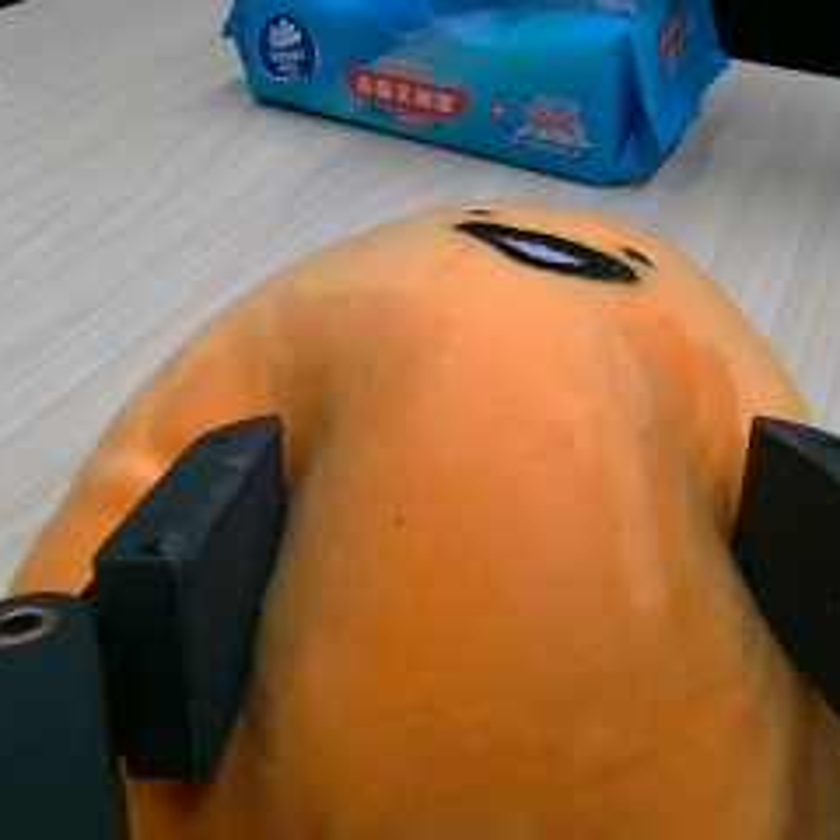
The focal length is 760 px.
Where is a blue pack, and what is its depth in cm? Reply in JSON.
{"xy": [554, 85], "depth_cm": 29.9}
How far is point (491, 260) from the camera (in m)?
0.098
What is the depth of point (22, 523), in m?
0.193
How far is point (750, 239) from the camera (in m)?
0.296
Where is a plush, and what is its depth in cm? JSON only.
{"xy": [526, 680], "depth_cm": 7.8}
